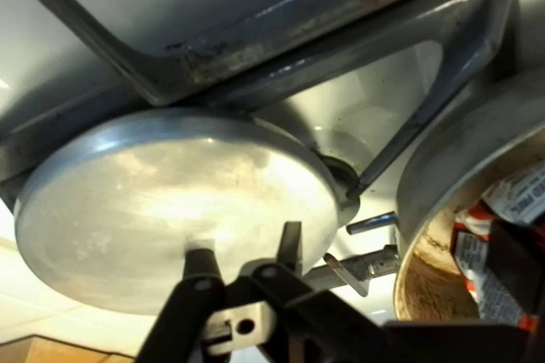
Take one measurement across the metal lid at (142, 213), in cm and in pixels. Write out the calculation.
Physical size ≈ 14.0 cm
Opposite edges: (18, 248), (322, 163)
Apparent size = sqrt((322 - 18)^2 + (248 - 163)^2) = 316 px
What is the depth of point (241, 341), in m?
0.11
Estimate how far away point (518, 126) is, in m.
0.13
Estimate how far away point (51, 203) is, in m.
0.15
